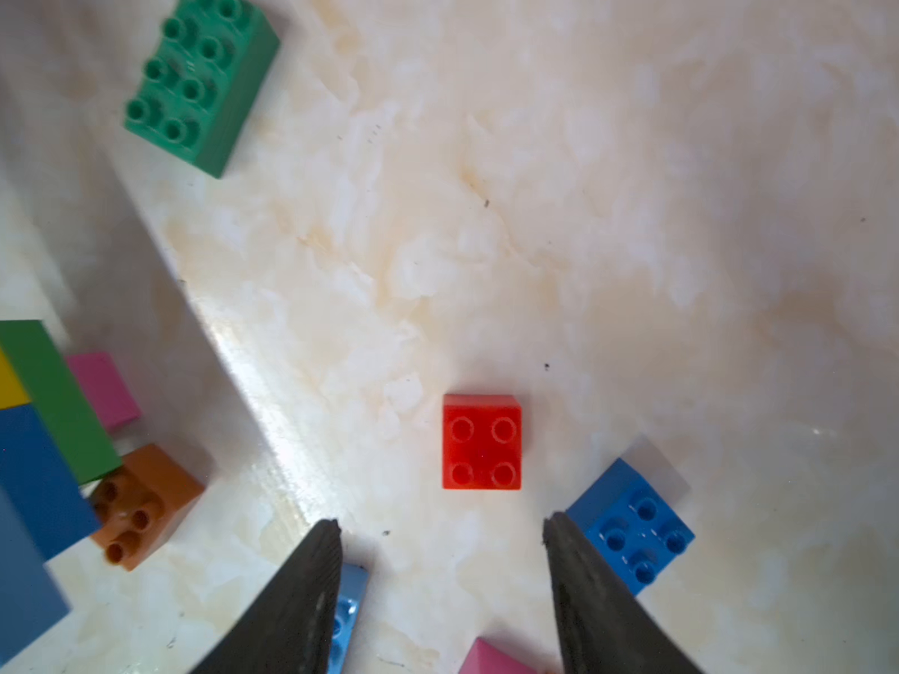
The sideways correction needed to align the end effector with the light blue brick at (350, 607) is four centimetres to the left.
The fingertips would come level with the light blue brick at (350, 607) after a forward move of three centimetres.
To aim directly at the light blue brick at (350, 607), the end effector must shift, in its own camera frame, down.
